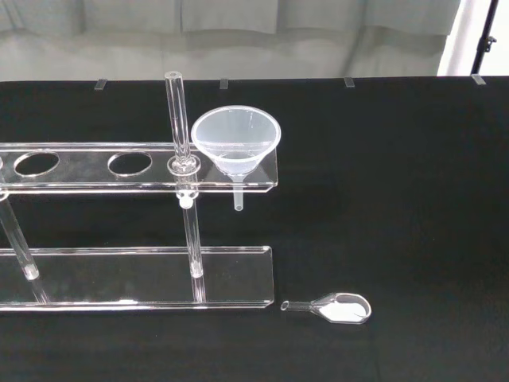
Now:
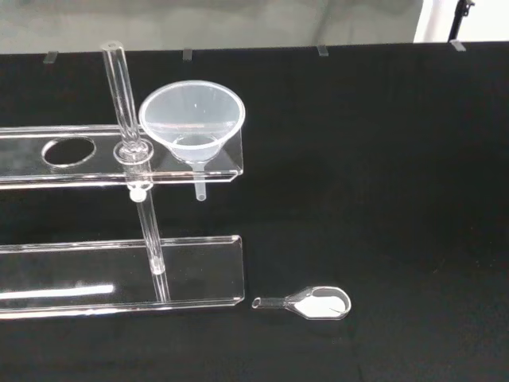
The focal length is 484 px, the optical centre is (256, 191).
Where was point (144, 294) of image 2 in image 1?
[183, 295]
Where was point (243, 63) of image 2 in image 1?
[275, 92]
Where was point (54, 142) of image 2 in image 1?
[117, 155]
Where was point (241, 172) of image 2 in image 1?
[276, 184]
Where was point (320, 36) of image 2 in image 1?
[348, 68]
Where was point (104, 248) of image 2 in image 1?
[149, 253]
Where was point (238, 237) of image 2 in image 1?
[269, 248]
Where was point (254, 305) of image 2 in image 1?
[282, 308]
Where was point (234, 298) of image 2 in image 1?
[264, 301]
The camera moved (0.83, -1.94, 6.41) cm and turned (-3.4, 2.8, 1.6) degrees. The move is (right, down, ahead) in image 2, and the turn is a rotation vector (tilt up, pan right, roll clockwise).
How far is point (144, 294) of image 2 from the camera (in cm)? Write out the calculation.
In image 1: (183, 295)
Lens distortion: small
With the camera's turn undone = (183, 295) rotated by (3.4, -2.8, -1.6) degrees = (162, 268)
Disparity in y = 268 - 294 = -26 px
Pixels from centre = 268 - 191 = 77 px
Depth = (focal length * move down - pixels from centre * move ahead) / disparity = (484 * (-1.94) - 77 * 6.41) / (-26) = (-938.96 - 493.57) / (-26) = -1432.53 / (-26) = 55.1 cm
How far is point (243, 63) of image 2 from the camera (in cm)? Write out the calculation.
In image 1: (275, 92)
Lens distortion: small
With the camera's turn undone = (275, 92) rotated by (3.4, -2.8, -1.6) degrees = (248, 62)
Disparity in x = 248 - 243 = 5 px, too small to triangulate
Depth by eye: about 94.4 cm
